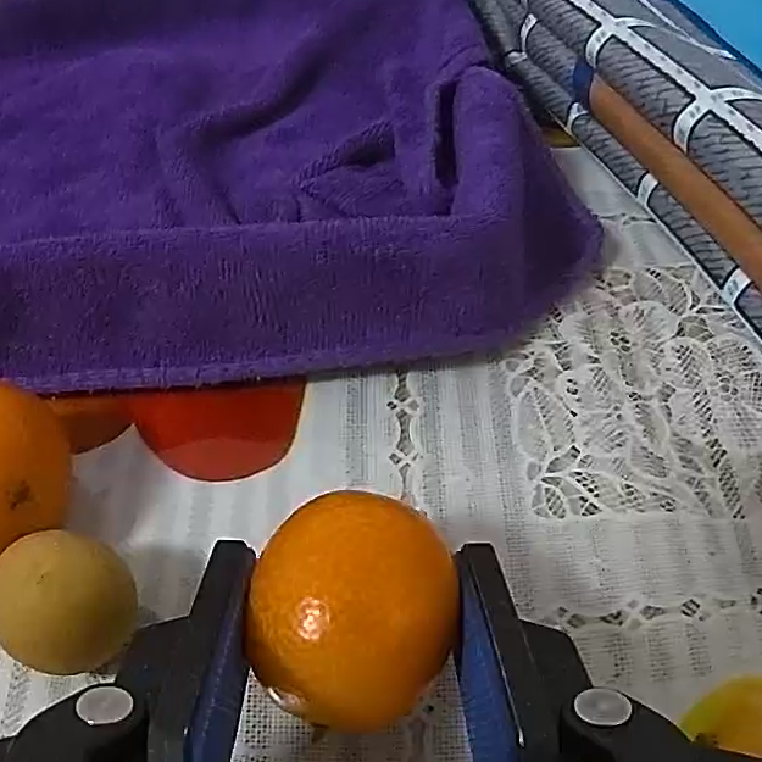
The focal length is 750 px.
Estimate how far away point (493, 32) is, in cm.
26.0
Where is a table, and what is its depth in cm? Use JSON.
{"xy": [645, 423], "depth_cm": 15.7}
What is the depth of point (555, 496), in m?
0.14
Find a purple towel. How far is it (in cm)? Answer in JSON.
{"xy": [121, 167], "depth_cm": 22.9}
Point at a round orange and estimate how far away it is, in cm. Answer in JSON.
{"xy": [352, 612], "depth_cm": 9.7}
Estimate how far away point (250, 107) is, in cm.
23.8
